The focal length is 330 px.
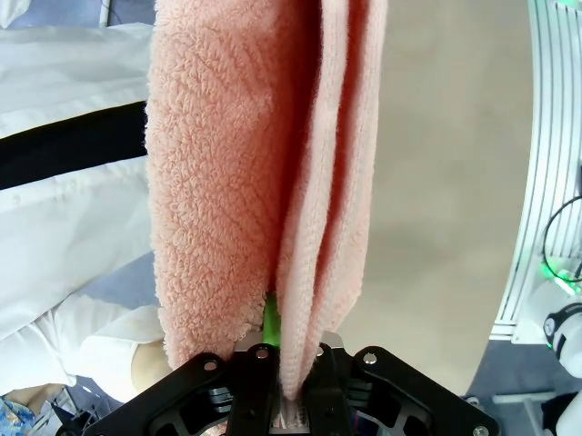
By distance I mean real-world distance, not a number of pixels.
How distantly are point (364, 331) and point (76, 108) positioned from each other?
62.0cm

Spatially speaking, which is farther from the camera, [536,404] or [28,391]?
[28,391]

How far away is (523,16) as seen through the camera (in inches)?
14.72

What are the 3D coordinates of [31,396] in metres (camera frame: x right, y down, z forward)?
(-1.911, 1.282, 1.640)

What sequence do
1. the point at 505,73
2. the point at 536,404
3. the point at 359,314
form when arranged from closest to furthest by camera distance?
the point at 505,73, the point at 359,314, the point at 536,404

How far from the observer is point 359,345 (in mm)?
626

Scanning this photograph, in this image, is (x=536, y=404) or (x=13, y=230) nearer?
(x=13, y=230)

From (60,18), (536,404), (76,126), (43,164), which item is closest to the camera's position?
(43,164)

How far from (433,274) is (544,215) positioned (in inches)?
13.08

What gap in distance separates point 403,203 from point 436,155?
9.8cm

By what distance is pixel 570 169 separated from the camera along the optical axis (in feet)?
1.760

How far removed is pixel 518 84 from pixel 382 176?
11.47 inches

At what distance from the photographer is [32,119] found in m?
0.299

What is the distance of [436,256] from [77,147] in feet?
1.934

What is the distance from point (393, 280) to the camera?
0.570 m

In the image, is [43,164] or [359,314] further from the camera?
[359,314]

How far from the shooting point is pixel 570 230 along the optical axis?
1.863 feet

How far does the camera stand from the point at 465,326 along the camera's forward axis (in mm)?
557

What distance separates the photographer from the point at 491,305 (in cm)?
53.1

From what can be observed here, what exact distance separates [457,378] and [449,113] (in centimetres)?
53.4

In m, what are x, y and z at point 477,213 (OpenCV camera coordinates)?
(0.318, -0.016, 0.497)

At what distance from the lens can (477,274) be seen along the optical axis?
1.720 ft

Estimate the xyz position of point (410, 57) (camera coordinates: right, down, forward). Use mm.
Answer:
(192, -264, 457)
